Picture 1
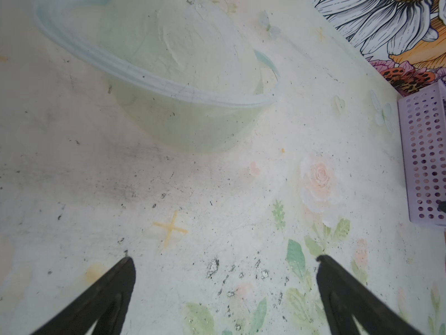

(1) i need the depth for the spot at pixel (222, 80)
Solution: 23.3 cm.
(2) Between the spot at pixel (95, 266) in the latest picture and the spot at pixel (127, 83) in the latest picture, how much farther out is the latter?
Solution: 2.8 cm.
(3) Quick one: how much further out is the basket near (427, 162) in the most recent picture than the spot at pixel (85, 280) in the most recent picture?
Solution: 27.8 cm.
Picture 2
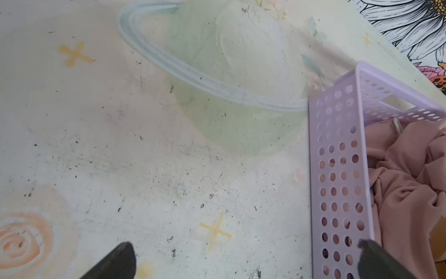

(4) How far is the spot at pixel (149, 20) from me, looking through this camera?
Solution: 23.3 cm.
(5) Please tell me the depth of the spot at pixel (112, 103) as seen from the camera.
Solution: 20.6 cm.
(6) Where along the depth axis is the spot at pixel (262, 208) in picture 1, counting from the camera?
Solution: 23.6 cm.
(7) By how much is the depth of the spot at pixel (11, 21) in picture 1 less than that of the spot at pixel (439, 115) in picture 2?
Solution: 16.5 cm.
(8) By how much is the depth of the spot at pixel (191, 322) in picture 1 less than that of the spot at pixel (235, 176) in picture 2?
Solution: 6.0 cm.
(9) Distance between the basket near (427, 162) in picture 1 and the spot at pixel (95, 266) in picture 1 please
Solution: 64.3 cm.
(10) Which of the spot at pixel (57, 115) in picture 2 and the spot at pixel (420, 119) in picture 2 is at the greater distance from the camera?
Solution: The spot at pixel (420, 119) in picture 2.
